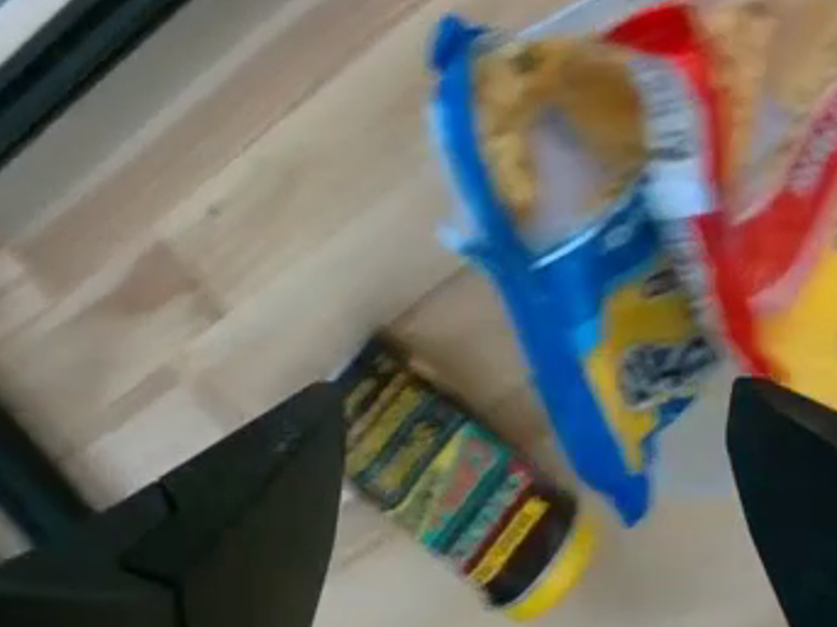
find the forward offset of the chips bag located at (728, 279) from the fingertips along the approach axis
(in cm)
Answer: 6.5
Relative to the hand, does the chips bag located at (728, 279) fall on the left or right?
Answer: right
